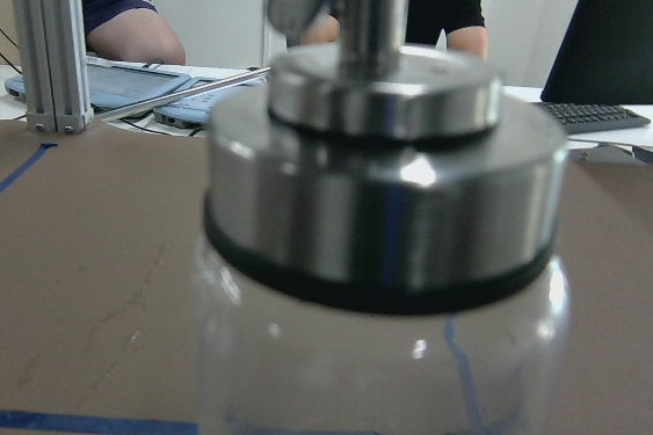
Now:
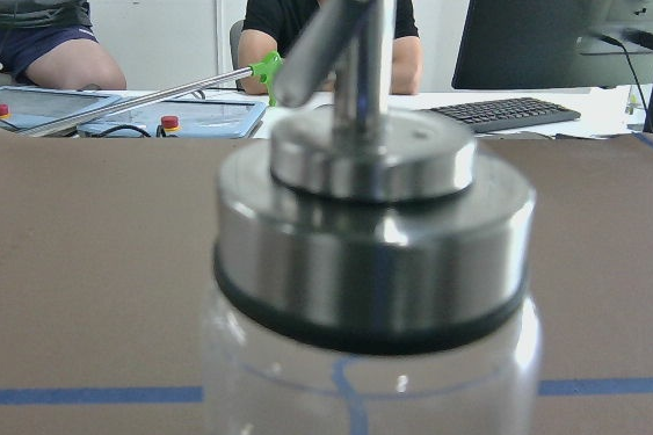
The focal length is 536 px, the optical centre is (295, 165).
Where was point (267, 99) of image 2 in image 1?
hidden
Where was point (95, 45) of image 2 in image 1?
[155, 16]
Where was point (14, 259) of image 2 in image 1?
[160, 277]
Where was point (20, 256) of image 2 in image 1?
[164, 274]
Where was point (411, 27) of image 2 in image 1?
[477, 17]
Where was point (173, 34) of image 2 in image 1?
[222, 0]
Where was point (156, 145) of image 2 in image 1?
hidden
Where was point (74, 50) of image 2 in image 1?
[136, 20]
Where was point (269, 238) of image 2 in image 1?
moved
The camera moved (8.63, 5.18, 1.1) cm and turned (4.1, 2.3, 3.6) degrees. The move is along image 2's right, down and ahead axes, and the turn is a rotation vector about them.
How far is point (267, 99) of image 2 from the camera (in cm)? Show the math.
Same point in image 1: hidden, so can't triangulate
Depth ≈ 119.4 cm
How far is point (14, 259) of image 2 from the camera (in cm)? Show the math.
Same point in image 1: (160, 277)
Lens distortion: small
Without the rotation = (160, 277) rotated by (-4.1, -2.3, -3.6) degrees = (143, 328)
Disparity in x = 143 − 14 = 129 px
Pixels from centre = 143 − 295 = -152 px
Depth = (focal length × move right − pixels from centre × move ahead) / disparity = (536 × 8.63 − (-152) × 1.1) / 129 = (4625.68 − (-167.2)) / 129 = 4792.88 / 129 = 37.2 cm
